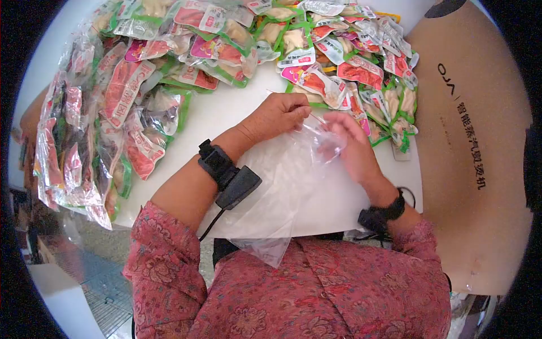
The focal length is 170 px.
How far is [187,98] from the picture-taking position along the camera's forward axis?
0.843 ft

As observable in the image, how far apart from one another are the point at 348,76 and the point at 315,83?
0.290 feet

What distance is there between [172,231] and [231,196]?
0.099 m

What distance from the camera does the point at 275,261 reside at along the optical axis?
0.736ft

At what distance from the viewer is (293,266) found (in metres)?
0.273

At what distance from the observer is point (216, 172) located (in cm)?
23.1

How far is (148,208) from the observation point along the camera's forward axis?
0.601 feet

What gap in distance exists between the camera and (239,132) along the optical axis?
0.798 ft

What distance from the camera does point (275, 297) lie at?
19.9 centimetres

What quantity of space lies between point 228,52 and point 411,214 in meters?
0.462

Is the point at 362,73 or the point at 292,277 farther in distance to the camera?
the point at 362,73

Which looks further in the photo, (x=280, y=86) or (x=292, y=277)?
(x=280, y=86)

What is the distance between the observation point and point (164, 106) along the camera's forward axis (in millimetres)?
240

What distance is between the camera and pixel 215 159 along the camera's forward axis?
9.00 inches

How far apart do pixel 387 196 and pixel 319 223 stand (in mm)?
132

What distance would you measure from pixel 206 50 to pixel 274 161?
0.233m

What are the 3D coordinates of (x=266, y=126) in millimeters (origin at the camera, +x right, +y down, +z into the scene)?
(-11, -62, 245)

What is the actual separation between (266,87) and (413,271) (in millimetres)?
432

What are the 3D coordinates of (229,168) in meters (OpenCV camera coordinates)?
(-0.062, -0.001, 0.239)

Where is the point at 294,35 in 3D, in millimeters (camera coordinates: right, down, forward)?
(48, -300, 303)
